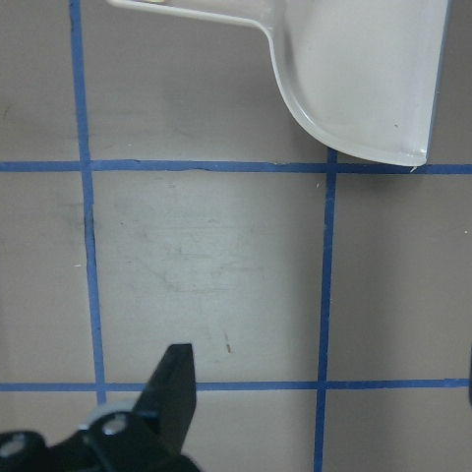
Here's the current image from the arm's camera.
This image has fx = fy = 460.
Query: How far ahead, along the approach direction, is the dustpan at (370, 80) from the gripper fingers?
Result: Approximately 31.4 cm
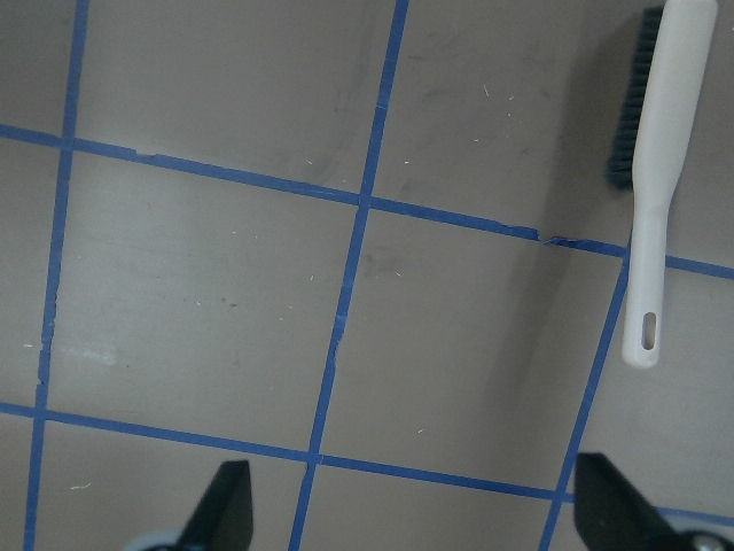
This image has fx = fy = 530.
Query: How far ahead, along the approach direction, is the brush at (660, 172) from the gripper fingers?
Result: Approximately 25.2 cm
